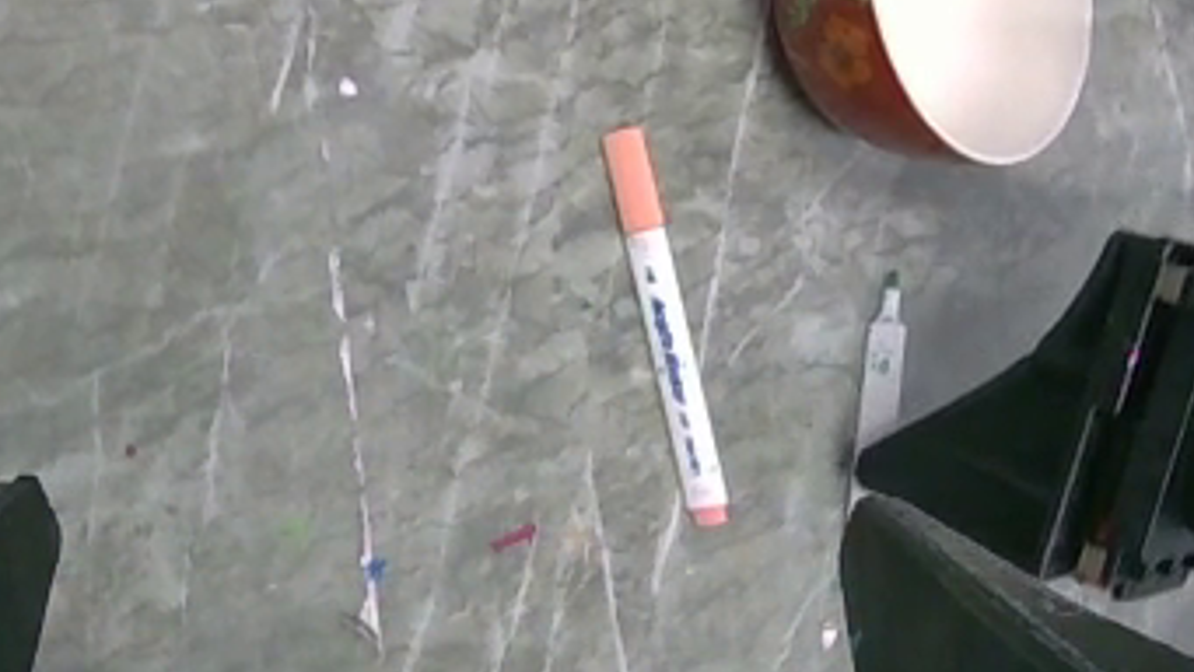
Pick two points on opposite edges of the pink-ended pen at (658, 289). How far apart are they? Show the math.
Real size ≈ 12.1 cm
Edges: (622, 132), (713, 524)
Apparent size = √((713 − 622)² + (524 − 132)²) = 402 px
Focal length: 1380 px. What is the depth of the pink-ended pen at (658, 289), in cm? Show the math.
Distance from the camera = focal length × real size / apparent size = 1380 × 12.1 / 402 = 41.5 cm
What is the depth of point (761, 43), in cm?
44.8
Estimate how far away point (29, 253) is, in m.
0.305
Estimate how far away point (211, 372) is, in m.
0.330
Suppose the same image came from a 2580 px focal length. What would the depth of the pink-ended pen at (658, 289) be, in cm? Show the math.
Distance from the camera = focal length × real size / apparent size = 2580 × 12.1 / 402 = 77.7 cm
